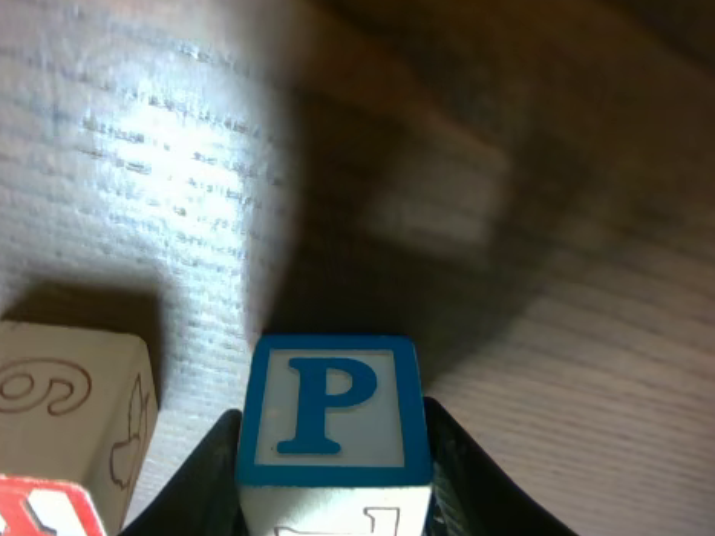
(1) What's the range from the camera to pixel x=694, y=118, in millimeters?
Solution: 69 millimeters
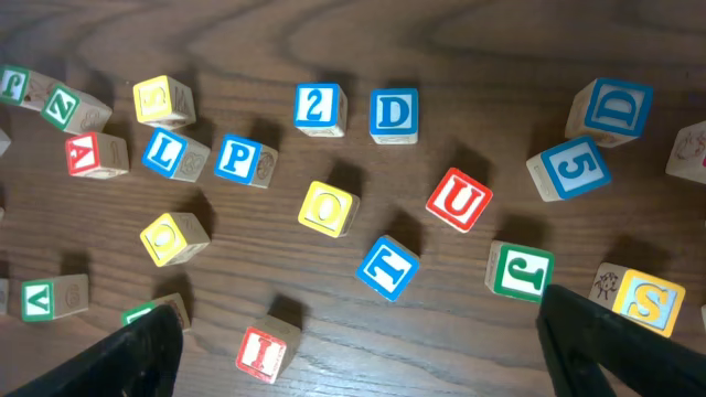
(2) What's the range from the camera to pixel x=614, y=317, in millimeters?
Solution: 74 millimeters
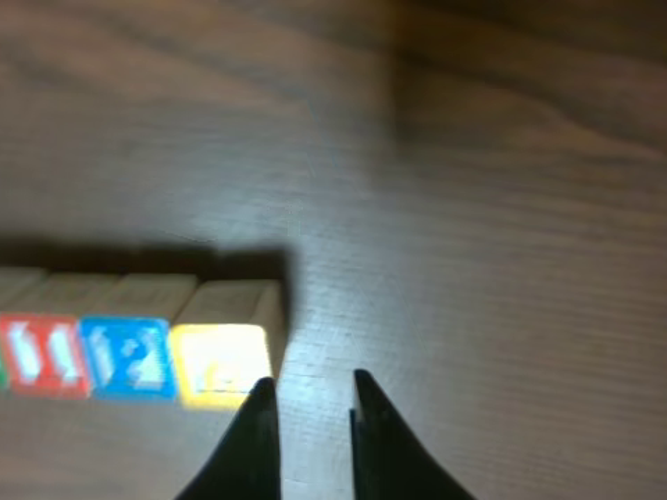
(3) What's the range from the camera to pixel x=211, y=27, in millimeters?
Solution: 129 millimeters
